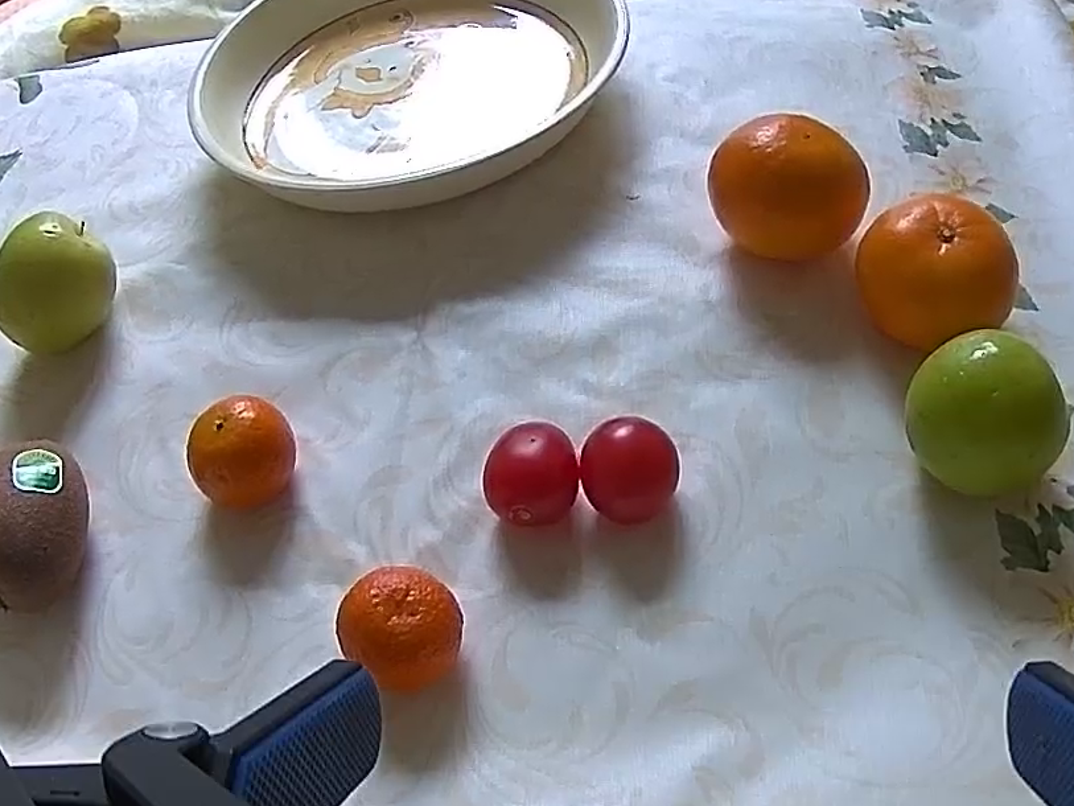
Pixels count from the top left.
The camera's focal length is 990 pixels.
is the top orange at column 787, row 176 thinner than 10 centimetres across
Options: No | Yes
Yes

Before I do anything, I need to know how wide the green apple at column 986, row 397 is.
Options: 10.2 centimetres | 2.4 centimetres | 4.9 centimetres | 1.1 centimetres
4.9 centimetres

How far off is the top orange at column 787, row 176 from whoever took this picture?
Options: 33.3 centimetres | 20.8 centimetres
33.3 centimetres

